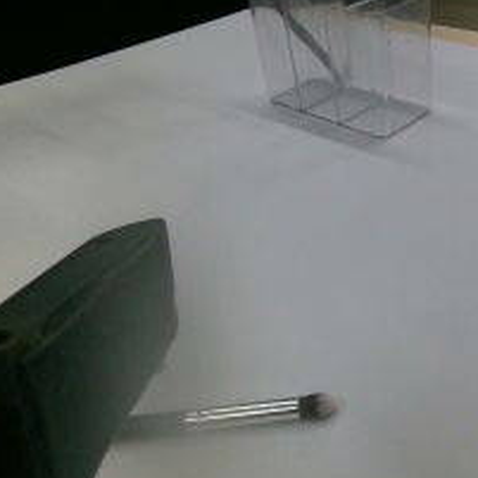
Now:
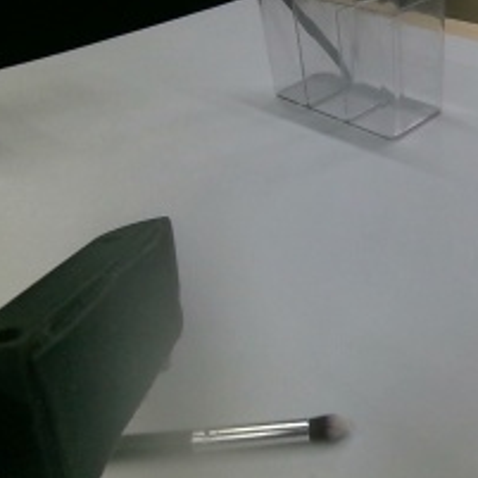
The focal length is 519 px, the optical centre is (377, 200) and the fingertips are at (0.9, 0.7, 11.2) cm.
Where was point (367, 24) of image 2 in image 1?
[356, 29]
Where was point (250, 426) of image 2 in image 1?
[242, 405]
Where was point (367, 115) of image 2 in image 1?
[358, 116]
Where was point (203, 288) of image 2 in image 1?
[197, 283]
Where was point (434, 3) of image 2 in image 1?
[419, 5]
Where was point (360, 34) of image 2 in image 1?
[349, 38]
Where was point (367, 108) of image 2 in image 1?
[358, 110]
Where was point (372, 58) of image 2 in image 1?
[361, 61]
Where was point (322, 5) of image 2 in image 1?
[311, 11]
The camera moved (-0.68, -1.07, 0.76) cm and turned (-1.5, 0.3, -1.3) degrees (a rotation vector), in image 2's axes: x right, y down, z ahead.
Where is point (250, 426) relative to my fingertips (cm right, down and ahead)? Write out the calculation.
Match in image 1: (242, 405)
Lens distortion: small
Corrected for the turn = (242, 405) rotated by (1.5, -0.3, 1.3) degrees = (236, 387)
Parallax in y = 387 - 426 = -39 px
Pixels from centre = 387 - 200 = 187 px
Depth = (focal length * move down - pixels from centre * move ahead) / parallax = (519 * (-1.07) - 187 * 0.76) / (-39) = (-555.33 - 142.12) / (-39) = -697.45 / (-39) = 17.9 cm
Right of the camera = (x - centre x) * depth / focal length = (250 - 377) * 17.9 / 519 = -4.4 cm
Down from the camera = (y - centre y) * depth / focal length = (426 - 200) * 17.9 / 519 = 7.8 cm
Offset = (right, down, depth) - fingertips = (-4.4, 7.8, 17.9) - (0.9, 0.7, 11.2) = (-5.3, 7.1, 6.7) cm
Would the fingertips close on that exact spot? no
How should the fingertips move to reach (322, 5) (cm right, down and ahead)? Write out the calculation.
Match in image 1: (311, 11)
Lens distortion: small, but the shift is too small to rely on once the turn is undone
Depth ~ 32.6 cm
Right of the camera = (x - centre x) * depth / focal length = (322 - 377) * 32.6 / 519 = -3.5 cm
Down from the camera = (y - centre y) * depth / focal length = (5 - 200) * 32.6 / 519 = -12.2 cm
Offset = (right, down, depth) - fingertips = (-3.5, -12.2, 32.6) - (0.9, 0.7, 11.2) = (-4.4, -12.9, 21.4) cm
Would the fingertips close on that exact spot? no
